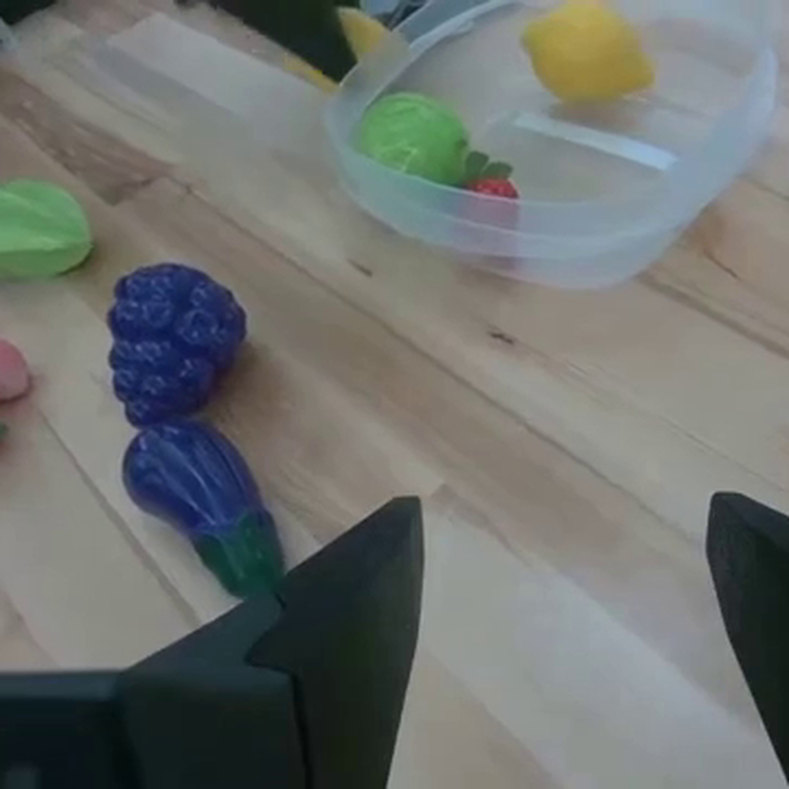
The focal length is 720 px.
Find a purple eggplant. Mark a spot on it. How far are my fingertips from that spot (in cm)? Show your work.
Where the fingertips would meet: pixel (569, 519), depth ≈ 10.9 cm
Purple eggplant: pixel (187, 481), depth ≈ 23.1 cm
Forward = object depth − fingertip depth = 23.1 − 10.9 = 12.2 cm
Right of the fingertips ≈ -11.2 cm
Down from the fingertips ≈ 0.9 cm
Distance = √(forward² + right² + down²) = √(12.2² + (-11.2)² + 0.9²) = 16.6 cm
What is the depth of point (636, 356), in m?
0.266
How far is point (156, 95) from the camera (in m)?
0.440
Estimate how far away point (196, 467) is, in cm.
23.3
